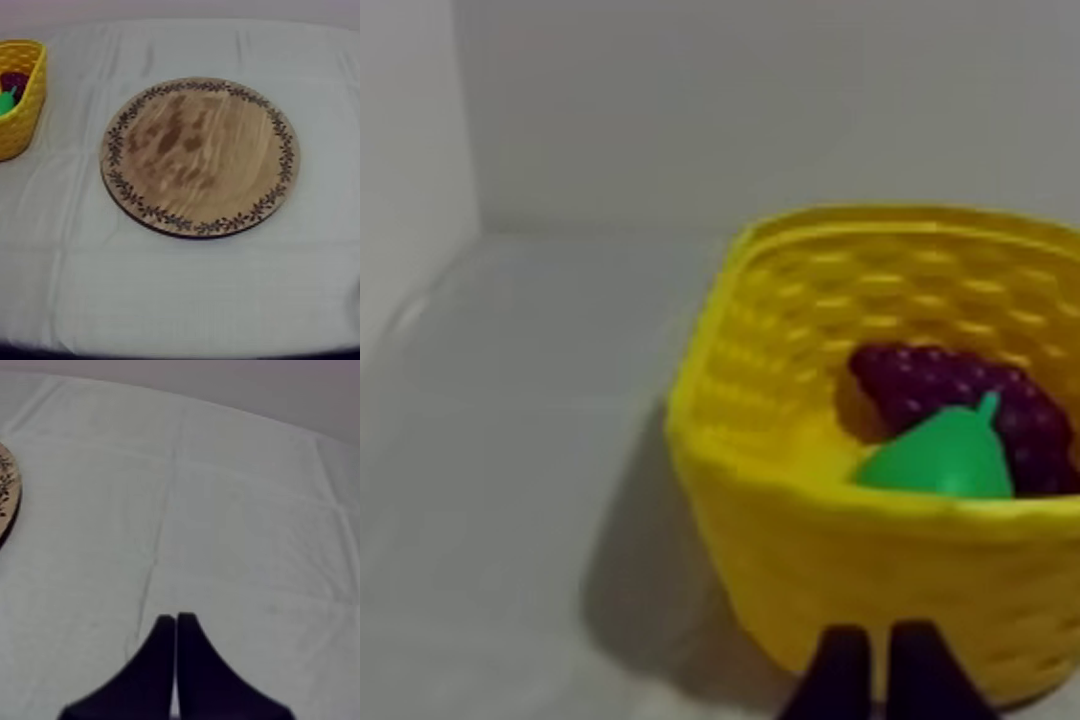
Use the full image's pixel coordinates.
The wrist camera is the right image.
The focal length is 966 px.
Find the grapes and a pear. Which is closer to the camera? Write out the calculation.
Grapes: pixel (1031, 422), depth ≈ 43.5 cm
Pear: pixel (937, 458), depth ≈ 37.0 cm
Compare the depths: 37.0 < 43.5
Closer: pear
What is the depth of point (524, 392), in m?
0.530
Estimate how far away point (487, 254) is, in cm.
68.9
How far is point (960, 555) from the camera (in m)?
0.271
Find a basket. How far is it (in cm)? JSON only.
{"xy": [842, 540], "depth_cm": 27.7}
